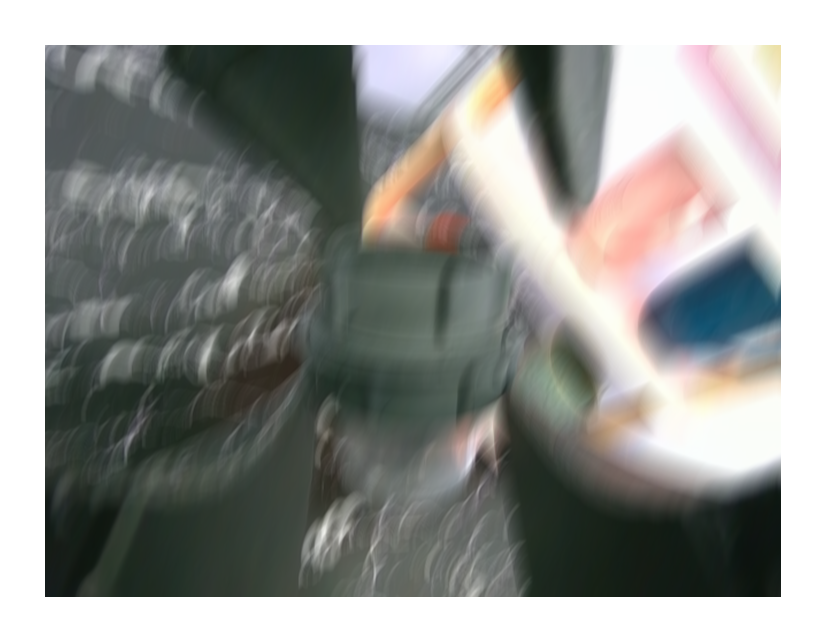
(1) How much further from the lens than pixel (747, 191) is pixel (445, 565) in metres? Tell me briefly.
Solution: Around 0.062m, I think.
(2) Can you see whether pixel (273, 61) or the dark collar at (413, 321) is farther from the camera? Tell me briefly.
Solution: Pixel (273, 61), by depth.
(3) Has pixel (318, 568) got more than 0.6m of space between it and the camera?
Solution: No
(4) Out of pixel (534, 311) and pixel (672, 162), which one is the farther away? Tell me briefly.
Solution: The farther one is pixel (534, 311).
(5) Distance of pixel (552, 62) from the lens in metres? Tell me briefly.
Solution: 0.077m, roughly.
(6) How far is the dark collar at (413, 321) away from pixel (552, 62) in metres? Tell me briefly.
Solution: roughly 0.060m
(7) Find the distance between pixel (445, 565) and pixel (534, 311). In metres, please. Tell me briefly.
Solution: Estimated: 0.475m.
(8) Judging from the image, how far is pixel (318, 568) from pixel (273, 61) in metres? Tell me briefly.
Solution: Close to 0.307m.
